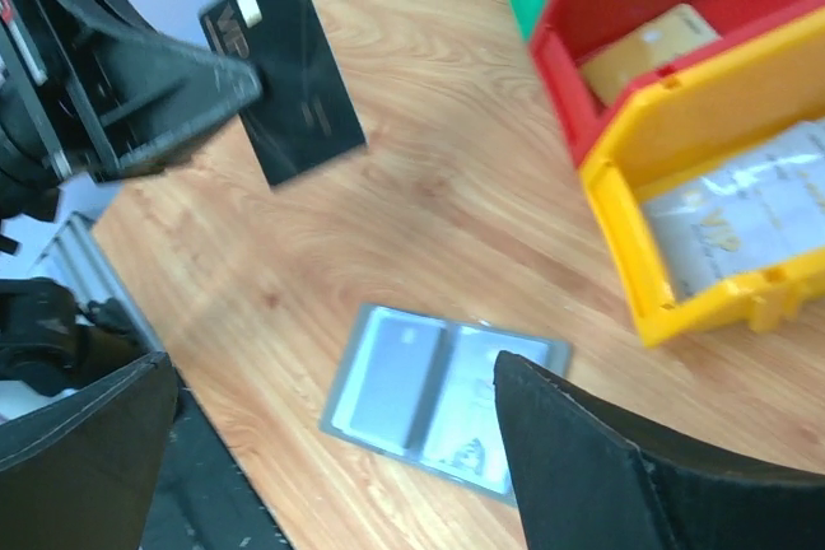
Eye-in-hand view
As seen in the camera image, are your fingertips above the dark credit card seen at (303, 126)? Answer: No
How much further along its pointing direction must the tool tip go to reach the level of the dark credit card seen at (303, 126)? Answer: 13.1 cm
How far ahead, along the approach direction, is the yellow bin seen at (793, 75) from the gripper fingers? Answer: 18.0 cm
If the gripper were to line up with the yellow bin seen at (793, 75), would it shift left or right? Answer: Right
